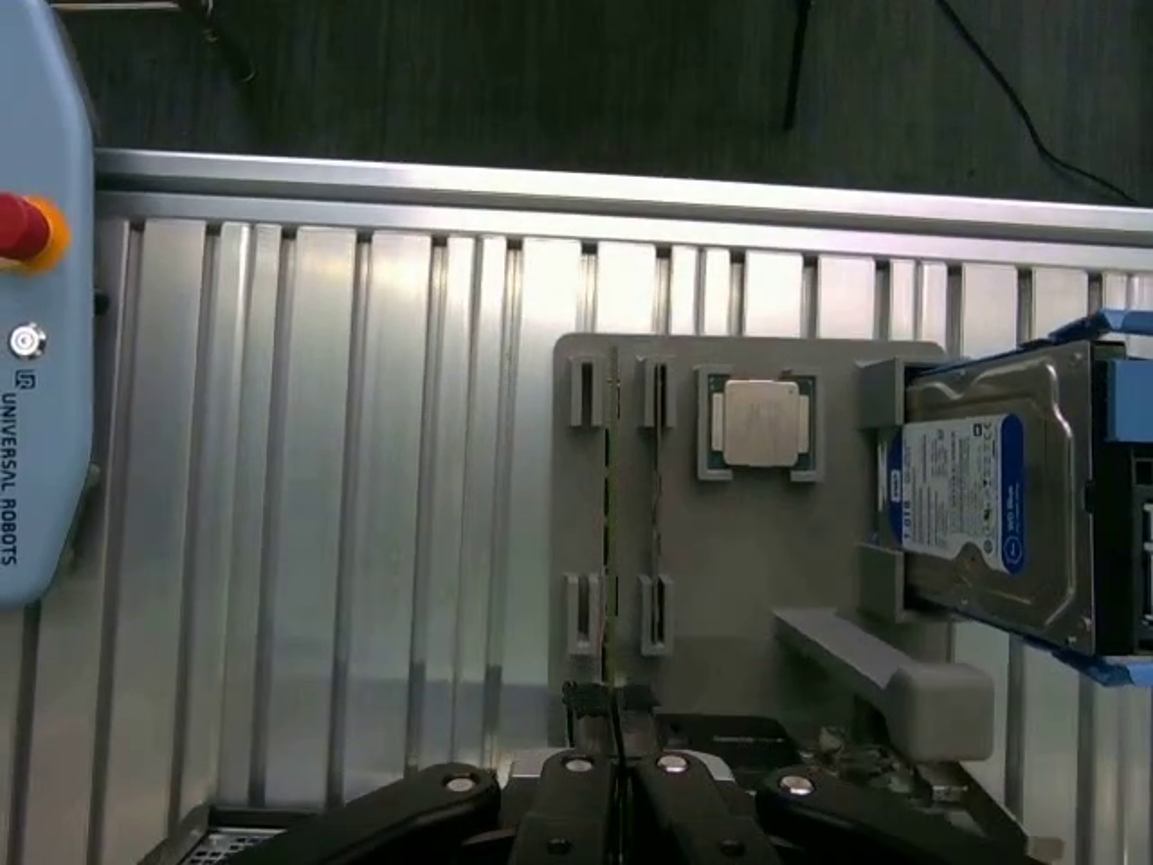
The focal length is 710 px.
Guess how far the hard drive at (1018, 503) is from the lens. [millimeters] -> 255 mm, roughly.
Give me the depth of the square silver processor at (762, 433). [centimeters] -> It's about 35.6 cm away.
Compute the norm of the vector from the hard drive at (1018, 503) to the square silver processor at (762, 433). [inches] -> It comes to 4.9 in.
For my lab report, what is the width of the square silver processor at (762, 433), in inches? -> Roughly 1.7 in.
